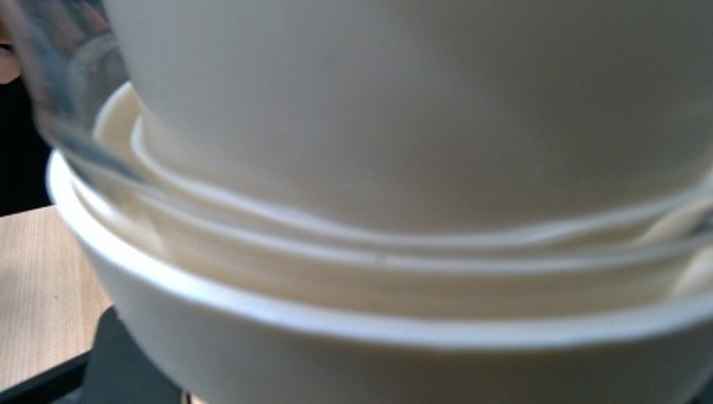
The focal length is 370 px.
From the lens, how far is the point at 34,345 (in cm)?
23.6

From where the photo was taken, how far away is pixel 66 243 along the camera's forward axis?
326 millimetres

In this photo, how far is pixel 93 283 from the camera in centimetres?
28.4

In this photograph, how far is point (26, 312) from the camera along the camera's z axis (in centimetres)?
25.9

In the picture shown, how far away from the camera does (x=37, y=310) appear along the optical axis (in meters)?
0.26

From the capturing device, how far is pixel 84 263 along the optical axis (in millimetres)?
303
